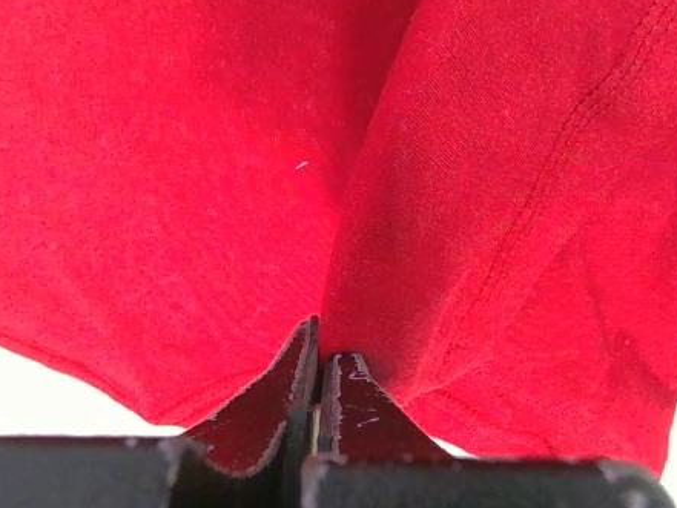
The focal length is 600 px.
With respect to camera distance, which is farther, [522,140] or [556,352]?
[556,352]

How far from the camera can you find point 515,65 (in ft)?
0.52

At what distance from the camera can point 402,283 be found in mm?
159

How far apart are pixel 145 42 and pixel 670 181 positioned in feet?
0.55

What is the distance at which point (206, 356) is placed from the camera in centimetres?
24.3

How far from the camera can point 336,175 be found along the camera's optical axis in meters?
0.20

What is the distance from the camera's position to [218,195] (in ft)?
0.68

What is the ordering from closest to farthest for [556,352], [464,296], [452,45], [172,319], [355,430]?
[355,430] → [452,45] → [464,296] → [556,352] → [172,319]

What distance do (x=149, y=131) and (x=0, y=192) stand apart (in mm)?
64

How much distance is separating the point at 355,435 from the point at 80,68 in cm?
16.0

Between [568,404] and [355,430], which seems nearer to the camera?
[355,430]

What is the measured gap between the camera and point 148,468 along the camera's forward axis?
33 millimetres

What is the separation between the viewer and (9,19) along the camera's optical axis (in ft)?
0.60

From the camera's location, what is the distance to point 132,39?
7.22 inches

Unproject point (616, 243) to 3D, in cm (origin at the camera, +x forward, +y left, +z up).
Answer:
(19.6, -9.2, 0.4)

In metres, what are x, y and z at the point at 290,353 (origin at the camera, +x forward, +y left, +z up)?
(0.120, 0.009, -0.020)

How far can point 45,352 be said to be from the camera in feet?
0.83

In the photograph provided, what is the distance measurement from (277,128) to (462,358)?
97 mm

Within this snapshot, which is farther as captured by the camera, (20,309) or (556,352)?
(20,309)

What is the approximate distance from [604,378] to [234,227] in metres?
0.14

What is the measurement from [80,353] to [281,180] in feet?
0.40

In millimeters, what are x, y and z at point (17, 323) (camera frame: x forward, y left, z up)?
(244, 130, -28)

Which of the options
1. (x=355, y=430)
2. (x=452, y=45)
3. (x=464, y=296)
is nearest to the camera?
(x=355, y=430)
